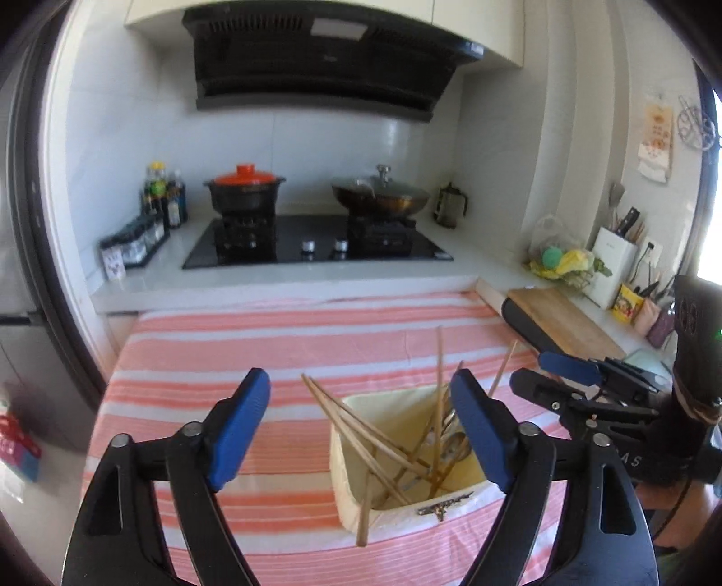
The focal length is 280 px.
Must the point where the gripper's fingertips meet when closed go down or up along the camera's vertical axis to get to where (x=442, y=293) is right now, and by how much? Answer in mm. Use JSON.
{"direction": "up", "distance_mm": 47}

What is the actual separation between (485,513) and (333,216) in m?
1.009

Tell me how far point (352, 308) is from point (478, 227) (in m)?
0.694

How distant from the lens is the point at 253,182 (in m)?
0.671

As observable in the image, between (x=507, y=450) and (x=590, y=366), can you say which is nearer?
(x=507, y=450)

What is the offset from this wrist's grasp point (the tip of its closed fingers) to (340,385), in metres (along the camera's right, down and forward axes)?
(-0.029, 0.106, 0.304)

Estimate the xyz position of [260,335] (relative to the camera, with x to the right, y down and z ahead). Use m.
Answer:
(-0.189, 0.071, 0.510)

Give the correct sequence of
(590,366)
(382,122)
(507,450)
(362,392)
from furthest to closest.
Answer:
(382,122)
(362,392)
(590,366)
(507,450)

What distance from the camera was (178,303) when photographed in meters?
0.526

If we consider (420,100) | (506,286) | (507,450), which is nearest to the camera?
(507,450)

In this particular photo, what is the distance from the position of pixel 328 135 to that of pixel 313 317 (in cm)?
75.7

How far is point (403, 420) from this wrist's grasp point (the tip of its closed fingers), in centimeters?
20.4

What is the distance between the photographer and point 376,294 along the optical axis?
663mm

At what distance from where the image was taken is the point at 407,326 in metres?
0.592

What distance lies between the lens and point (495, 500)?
0.267 m

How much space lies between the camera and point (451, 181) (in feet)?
3.561

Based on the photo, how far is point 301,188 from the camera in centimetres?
102.5

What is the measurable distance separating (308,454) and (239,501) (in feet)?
0.376

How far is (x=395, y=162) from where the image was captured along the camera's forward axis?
3.496 feet

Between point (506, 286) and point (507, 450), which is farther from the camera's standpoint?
point (506, 286)

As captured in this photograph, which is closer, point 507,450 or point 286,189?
point 507,450

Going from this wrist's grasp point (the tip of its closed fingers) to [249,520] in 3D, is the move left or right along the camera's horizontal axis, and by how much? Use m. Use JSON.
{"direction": "left", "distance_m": 0.125}

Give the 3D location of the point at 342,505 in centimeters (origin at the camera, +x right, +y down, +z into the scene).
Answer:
(-1.6, 21.1, 22.6)

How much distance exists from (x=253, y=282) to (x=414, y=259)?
1.430 ft

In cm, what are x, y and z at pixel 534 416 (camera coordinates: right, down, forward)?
(31.0, 20.9, 38.9)

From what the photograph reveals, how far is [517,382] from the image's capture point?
0.499 ft

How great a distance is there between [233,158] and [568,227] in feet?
4.107
